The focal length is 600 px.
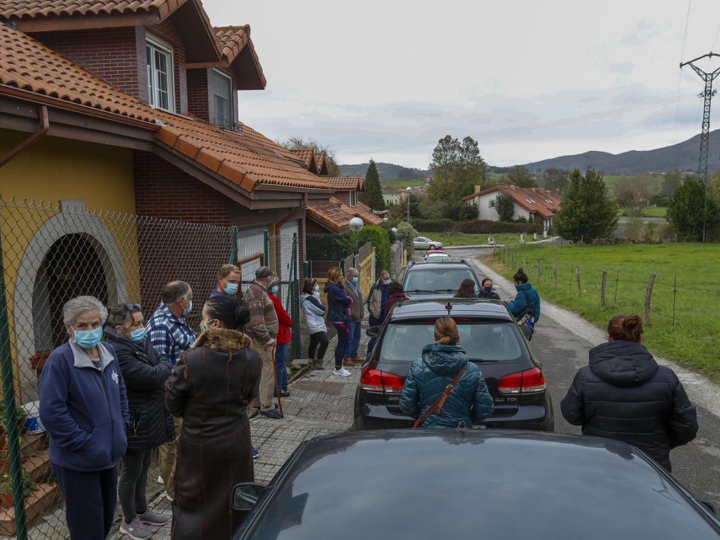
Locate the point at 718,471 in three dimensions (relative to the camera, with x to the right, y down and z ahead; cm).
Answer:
(350, 197, 590)

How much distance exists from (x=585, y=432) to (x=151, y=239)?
20.8 feet

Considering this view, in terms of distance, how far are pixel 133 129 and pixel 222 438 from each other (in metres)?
4.94

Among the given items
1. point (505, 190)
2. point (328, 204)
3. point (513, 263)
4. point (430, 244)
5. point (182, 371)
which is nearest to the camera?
point (182, 371)

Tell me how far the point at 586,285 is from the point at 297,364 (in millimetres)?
17966

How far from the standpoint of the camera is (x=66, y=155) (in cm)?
678

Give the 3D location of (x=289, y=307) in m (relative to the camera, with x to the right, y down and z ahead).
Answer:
(-1.25, 0.66, 10.61)

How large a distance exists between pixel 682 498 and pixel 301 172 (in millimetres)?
12091

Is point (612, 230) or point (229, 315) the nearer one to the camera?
point (229, 315)

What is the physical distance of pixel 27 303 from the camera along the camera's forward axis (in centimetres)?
592

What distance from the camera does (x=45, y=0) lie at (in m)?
9.20

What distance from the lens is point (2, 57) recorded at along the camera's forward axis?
6.48m

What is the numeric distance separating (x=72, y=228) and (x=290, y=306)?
449 cm

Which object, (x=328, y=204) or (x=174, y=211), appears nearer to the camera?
(x=174, y=211)

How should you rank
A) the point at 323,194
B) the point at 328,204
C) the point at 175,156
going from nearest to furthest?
the point at 175,156, the point at 323,194, the point at 328,204

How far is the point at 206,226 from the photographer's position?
326 inches

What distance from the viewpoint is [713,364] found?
33.9 ft

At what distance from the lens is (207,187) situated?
8.57m

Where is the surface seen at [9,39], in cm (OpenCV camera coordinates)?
(-462, -304, 785)

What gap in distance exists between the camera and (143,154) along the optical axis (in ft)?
27.5

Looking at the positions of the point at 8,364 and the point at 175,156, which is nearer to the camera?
the point at 8,364

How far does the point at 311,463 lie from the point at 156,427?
2085mm

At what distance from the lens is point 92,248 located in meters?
7.76
